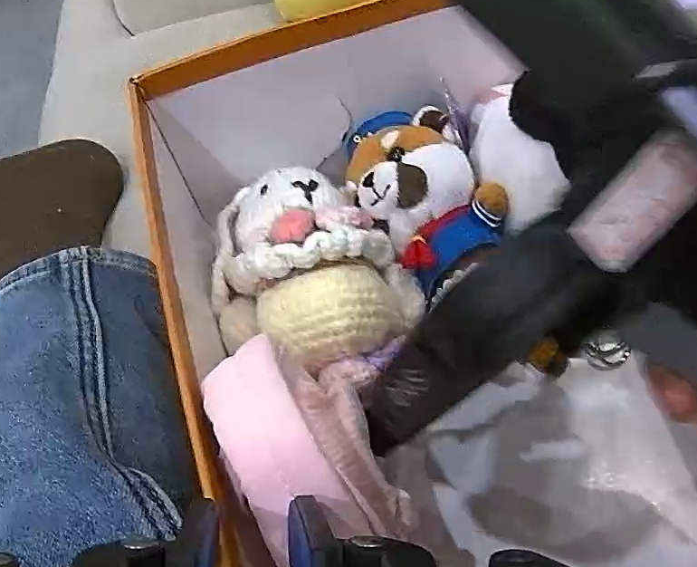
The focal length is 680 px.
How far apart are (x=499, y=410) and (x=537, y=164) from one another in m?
0.100

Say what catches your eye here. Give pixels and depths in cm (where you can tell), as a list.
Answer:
- jeans-clad leg [65,401]: 22.3 cm
- orange box [176,293]
- pink plush [282,428]

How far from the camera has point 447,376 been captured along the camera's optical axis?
0.153 metres

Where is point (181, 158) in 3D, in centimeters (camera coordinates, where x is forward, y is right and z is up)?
(26.1, -6.7, 5.2)

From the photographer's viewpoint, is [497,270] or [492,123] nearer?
[497,270]

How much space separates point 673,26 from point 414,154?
0.148 m

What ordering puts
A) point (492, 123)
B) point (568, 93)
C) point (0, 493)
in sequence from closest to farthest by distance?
point (568, 93), point (0, 493), point (492, 123)

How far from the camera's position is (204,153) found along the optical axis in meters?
0.264

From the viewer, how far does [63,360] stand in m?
0.242

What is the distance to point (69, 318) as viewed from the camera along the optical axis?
264 mm

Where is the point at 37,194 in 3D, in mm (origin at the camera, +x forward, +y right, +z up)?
(369, -187, 58)

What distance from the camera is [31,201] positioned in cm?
36.6

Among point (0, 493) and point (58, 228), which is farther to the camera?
point (58, 228)

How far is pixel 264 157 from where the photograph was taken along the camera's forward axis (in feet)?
0.909

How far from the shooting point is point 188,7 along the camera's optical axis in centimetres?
53.0

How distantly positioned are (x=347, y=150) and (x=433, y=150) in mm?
43

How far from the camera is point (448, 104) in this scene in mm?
291

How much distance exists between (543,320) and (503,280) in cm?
1.2
